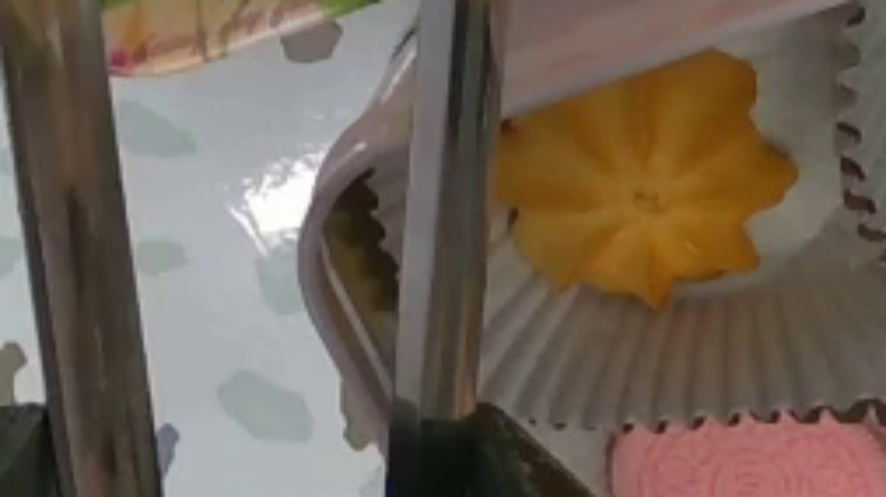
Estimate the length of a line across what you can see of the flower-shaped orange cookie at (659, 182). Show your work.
True size: about 3.9 cm
Edges: (515, 243), (761, 140)
Size in pixels = sqrt((761 - 515)^2 + (243 - 140)^2) = 267 px
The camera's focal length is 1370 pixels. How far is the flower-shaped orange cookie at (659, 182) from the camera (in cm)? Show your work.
Distance from the camera = focal length * true size / size in pixels = 1370 * 3.9 / 267 = 20.0 cm
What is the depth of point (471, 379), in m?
0.13
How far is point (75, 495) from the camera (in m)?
0.13
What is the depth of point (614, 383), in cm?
19.9
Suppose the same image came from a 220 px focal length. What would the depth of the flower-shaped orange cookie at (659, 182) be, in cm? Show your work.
Distance from the camera = focal length * true size / size in pixels = 220 * 3.9 / 267 = 3.2 cm
